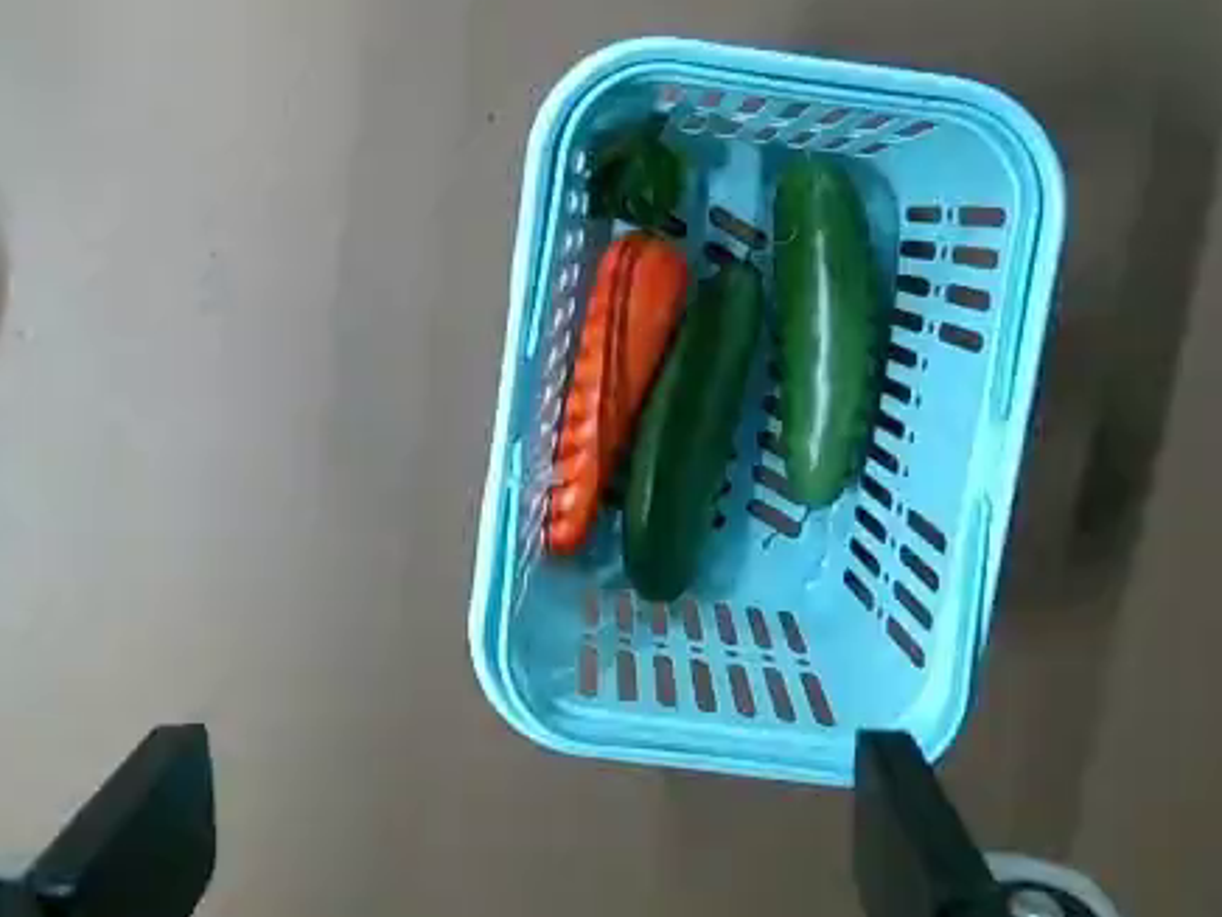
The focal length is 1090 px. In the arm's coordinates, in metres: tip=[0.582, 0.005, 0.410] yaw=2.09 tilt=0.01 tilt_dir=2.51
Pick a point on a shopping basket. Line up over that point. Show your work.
Shopping basket: pixel (976, 494)
Going straight down, the gripper lands at: (581, 384)
Error right in the image ≈ 0.156 m
Error up in the image ≈ -0.032 m
Image right, in the arm's axes = (cos(yaw), sin(yaw)) = (cos(2.09), sin(2.09)) = (-0.496, 0.868)
Image up, in the arm's axes = (-sin(yaw), cos(yaw)) = (-0.868, -0.496)
Move = error right × image right + error up × image up = 0.156 × (-0.496, 0.868) + (-0.032) × (-0.868, -0.496) = (-0.050, 0.151) m
Goal = tip + move = (0.582, 0.005) + (-0.050, 0.151) = (0.532, 0.156) m
Distance to move = √((-0.050)² + 0.151²) = 0.159 m
Lined up before the move (within 0.02 m)? 0.159 ≥ 0.02, so no
